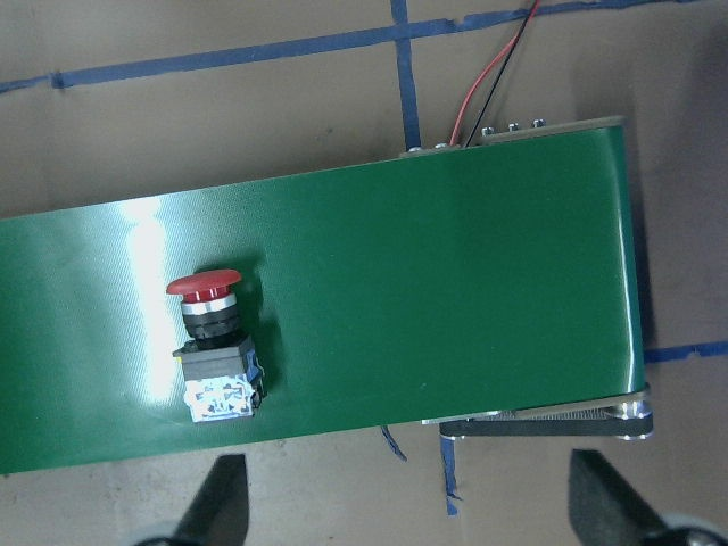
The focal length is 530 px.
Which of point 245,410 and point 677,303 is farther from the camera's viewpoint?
point 677,303

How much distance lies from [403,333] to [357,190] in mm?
85

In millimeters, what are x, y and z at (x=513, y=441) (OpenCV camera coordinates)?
(106, 122, 383)

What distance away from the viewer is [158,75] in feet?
1.17

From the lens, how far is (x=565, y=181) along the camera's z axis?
11.51 inches

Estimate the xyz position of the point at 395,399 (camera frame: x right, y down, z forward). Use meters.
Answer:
(0.017, 0.073, 0.306)

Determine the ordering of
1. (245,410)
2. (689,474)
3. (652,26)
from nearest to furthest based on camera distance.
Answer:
1. (245,410)
2. (652,26)
3. (689,474)

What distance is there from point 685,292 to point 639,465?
12.9cm

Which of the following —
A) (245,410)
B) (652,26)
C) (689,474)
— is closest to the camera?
(245,410)

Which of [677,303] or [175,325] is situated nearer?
[175,325]

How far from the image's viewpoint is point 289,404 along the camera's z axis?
309mm

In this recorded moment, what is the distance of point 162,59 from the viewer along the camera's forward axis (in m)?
0.36

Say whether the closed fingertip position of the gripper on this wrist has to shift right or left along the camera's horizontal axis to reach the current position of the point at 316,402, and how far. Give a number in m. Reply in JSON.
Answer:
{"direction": "left", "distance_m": 0.041}

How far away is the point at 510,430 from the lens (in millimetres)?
324

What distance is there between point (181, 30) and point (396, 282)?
226 millimetres

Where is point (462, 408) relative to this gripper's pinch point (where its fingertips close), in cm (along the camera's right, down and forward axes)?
(4.3, 2.0, 14.4)

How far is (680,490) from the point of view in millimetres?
384

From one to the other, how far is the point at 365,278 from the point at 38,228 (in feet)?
0.62

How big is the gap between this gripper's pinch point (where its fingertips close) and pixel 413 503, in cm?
25.6

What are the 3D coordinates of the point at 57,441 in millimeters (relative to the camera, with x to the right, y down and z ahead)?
(-184, 101, 314)

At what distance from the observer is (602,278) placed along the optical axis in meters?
0.30

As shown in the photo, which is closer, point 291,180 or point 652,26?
point 291,180

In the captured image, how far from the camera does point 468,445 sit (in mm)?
384

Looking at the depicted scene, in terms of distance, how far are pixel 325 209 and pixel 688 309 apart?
0.870 ft

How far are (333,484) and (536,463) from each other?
0.487 ft

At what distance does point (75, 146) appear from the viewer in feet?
1.20

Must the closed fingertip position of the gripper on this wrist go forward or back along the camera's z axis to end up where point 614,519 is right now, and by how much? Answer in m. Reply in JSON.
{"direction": "back", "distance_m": 0.042}
